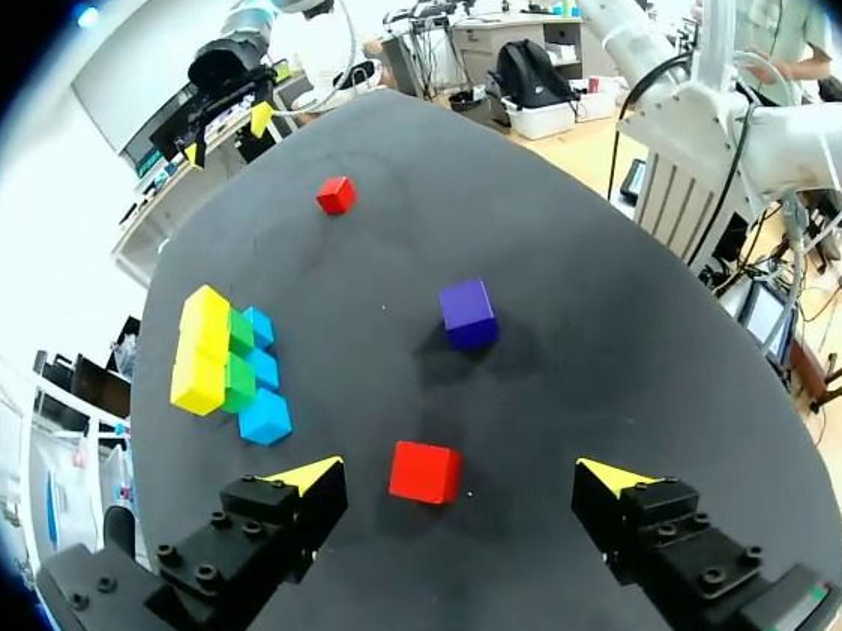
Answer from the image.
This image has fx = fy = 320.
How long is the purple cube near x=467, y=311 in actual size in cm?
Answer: 4.2
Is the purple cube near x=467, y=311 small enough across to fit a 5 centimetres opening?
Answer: yes
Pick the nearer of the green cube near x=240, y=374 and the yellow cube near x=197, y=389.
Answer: yellow cube
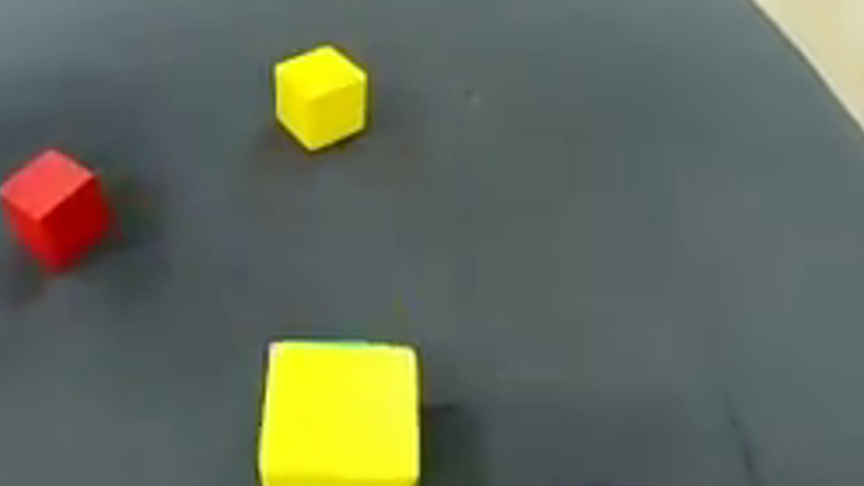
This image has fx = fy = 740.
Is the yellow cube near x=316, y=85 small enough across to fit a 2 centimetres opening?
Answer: no
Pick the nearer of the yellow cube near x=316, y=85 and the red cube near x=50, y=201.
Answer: red cube
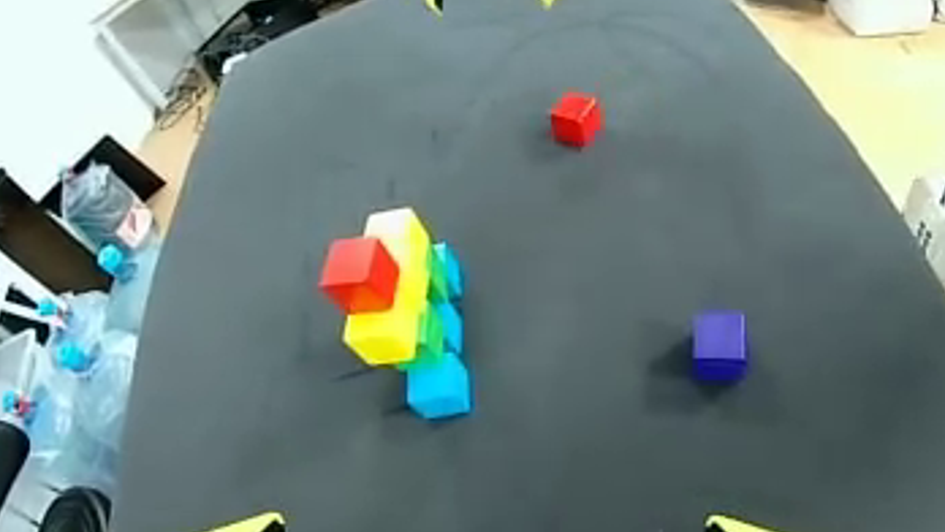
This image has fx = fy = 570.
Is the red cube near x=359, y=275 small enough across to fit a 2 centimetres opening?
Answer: no
